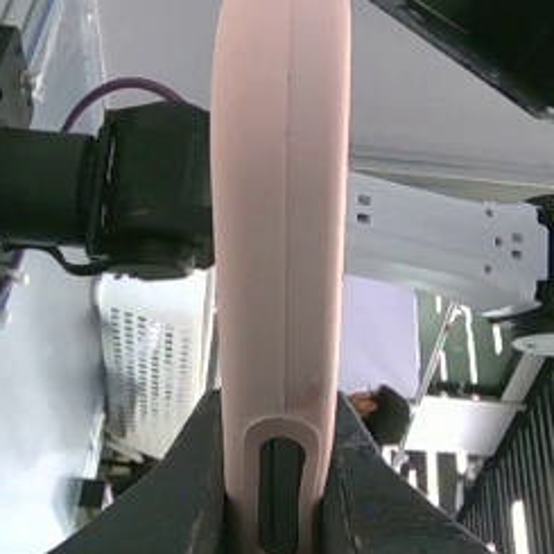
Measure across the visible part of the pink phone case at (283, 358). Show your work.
Physical span ≈ 1.2 cm
Edge pixels: (221, 356), (338, 360)
Span in pixels = sqrt((338 - 221)^2 + (360 - 356)^2) = 117 px
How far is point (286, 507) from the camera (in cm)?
9.7
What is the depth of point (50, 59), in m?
0.608
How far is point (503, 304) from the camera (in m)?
0.522
